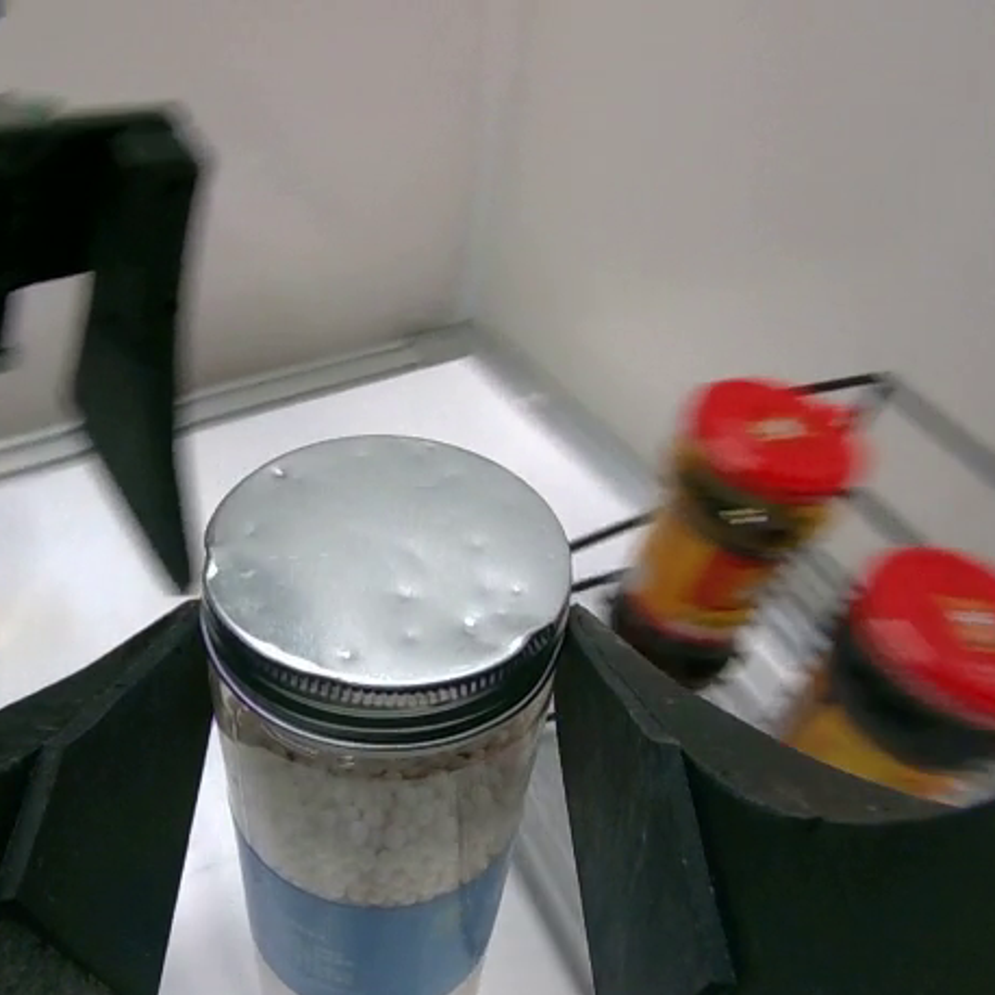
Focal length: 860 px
the lid located at <389, 574> aperture needed (m): 0.054
